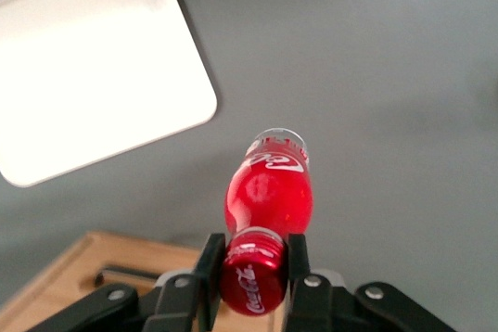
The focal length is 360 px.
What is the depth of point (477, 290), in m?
0.62
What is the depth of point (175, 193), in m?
0.59
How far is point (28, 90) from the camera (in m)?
0.54
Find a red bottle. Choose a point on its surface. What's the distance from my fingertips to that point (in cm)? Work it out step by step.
Where the fingertips would meet: at (251, 254), depth: about 15.5 cm
Red bottle: at (268, 201), depth: about 17.6 cm
Ahead = object depth - fingertip depth = 17.6 - 15.5 = 2.1 cm
Right of the fingertips: about 0.7 cm
Down from the fingertips: about -1.9 cm
Total distance = sqrt(ahead^2 + right^2 + down^2) = sqrt(2.1^2 + 0.7^2 + (-1.9)^2) = 2.9 cm
